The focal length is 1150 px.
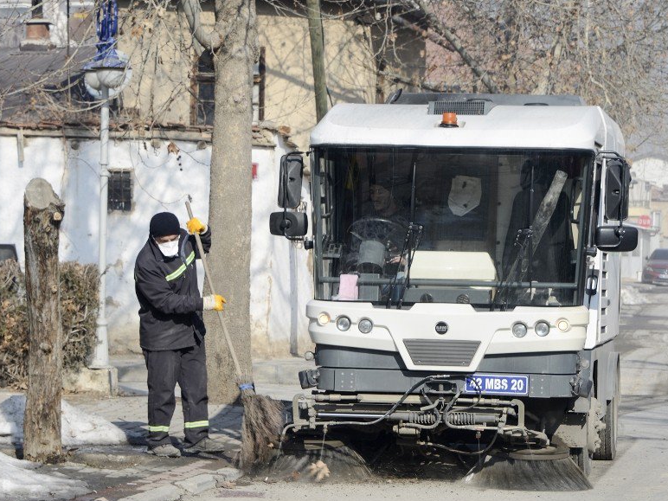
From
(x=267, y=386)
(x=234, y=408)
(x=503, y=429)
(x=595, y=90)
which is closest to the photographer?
(x=503, y=429)

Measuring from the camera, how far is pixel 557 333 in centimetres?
816

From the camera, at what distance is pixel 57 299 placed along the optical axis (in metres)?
8.59

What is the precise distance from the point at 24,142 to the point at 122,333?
3.25m

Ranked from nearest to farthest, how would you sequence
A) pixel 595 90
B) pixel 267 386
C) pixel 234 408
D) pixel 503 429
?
pixel 503 429, pixel 234 408, pixel 267 386, pixel 595 90

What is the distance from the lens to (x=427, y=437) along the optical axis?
28.0 ft

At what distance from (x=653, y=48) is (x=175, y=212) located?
9.93 meters

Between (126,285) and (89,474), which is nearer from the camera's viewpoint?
(89,474)

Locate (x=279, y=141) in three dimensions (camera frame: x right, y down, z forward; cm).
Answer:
(-83, -167, 1766)

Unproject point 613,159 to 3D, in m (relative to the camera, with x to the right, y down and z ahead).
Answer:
(2.08, -0.67, 8.49)

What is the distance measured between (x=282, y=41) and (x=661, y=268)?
1214 inches

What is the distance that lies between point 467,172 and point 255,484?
2.79 metres

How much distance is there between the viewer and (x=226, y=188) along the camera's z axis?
1208cm

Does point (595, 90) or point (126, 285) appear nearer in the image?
point (126, 285)

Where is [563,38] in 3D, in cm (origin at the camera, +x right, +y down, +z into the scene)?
(399, -368, 1991)

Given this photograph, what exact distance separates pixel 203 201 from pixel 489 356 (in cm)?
1021

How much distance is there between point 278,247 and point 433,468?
9.25 m

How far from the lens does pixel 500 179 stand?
8.51 meters

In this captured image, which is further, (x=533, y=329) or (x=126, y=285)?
(x=126, y=285)

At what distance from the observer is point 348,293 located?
28.2 ft

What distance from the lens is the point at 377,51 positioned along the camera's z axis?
21.3m

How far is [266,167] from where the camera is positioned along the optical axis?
1748 cm

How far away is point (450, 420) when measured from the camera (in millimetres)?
8053
